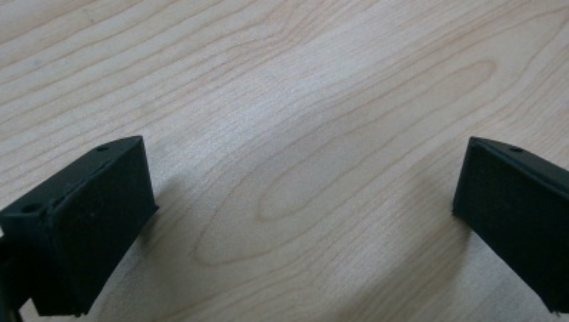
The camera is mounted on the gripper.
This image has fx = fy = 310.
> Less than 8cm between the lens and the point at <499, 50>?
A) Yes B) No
B)
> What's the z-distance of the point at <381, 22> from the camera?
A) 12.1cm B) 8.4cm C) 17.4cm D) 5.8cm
A)
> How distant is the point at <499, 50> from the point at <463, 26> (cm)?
1.6cm
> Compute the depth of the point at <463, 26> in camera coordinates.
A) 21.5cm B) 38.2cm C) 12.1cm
C)
